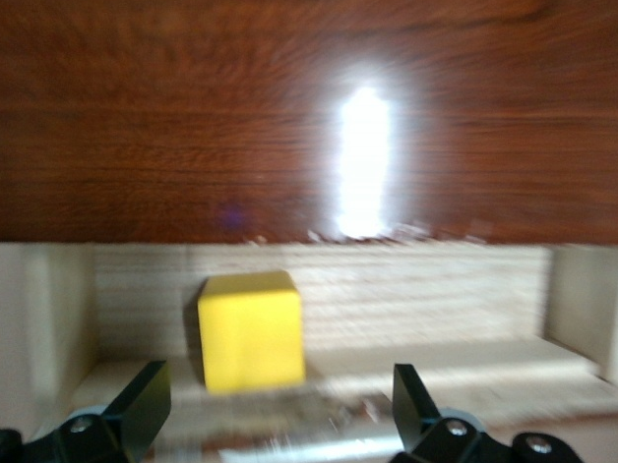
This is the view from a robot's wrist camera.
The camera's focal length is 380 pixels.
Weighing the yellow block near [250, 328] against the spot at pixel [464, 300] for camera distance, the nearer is the yellow block near [250, 328].
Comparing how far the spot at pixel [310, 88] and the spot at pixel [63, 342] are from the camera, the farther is the spot at pixel [63, 342].
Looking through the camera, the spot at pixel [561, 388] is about 8.6 inches away.
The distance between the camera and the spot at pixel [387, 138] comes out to 5.7 inches.
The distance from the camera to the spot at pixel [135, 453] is 4.7 inches.
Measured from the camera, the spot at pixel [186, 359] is 8.9 inches away.
